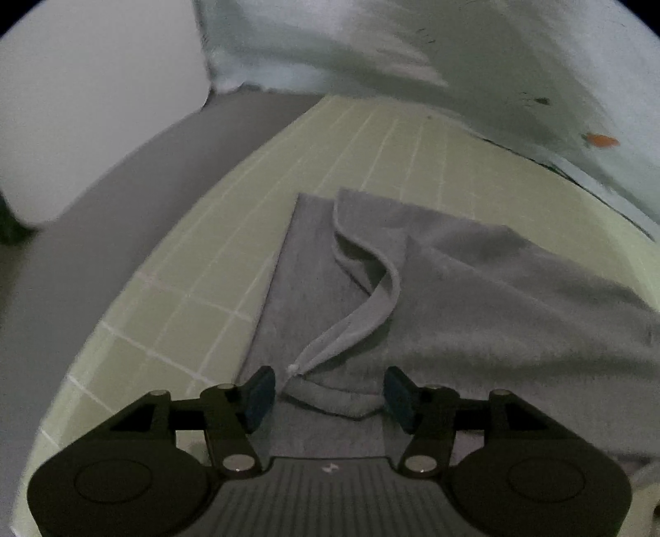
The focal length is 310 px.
distance camera to the green gridded mat at x=198, y=289:
20.1cm
point x=368, y=354 vs the grey knit garment at x=474, y=298 farther:
the grey knit garment at x=474, y=298
point x=357, y=241 range from camera:
21.3cm
